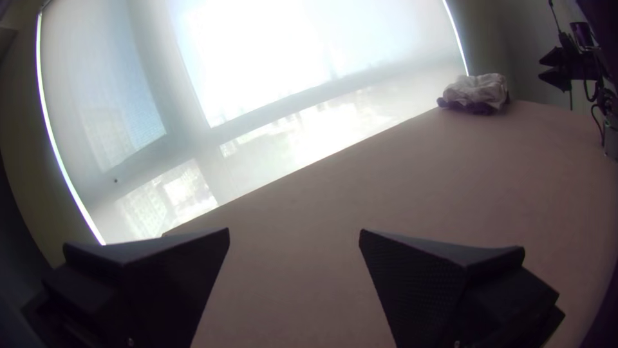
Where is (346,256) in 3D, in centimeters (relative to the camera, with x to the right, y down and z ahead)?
(6.0, 8.9, 23.9)

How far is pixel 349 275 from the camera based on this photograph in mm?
212

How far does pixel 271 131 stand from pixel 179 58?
0.377 meters

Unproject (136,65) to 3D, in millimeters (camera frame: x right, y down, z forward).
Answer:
(-482, -348, 492)

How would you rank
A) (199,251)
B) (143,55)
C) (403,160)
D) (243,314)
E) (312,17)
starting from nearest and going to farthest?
(199,251), (243,314), (403,160), (143,55), (312,17)

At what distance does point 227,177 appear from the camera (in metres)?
0.680

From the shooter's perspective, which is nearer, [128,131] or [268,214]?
[268,214]

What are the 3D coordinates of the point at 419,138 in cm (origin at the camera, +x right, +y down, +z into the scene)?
(28.7, -9.2, 44.3)

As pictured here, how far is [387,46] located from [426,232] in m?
0.763

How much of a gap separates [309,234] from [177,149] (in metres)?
0.515

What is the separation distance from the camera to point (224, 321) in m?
0.202

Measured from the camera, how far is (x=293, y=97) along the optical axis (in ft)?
2.178

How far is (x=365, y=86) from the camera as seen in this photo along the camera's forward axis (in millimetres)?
715

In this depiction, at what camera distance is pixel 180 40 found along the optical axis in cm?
51.2

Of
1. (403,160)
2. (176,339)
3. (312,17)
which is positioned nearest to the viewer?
(176,339)

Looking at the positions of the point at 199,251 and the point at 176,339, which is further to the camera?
the point at 199,251

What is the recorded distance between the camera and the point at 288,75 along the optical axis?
63.9 cm

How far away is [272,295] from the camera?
221 millimetres

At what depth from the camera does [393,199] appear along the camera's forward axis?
0.976 feet

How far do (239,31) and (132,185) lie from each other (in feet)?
1.959

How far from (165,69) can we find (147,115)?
0.147 meters

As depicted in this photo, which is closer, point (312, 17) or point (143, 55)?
point (143, 55)

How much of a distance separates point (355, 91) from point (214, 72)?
471mm
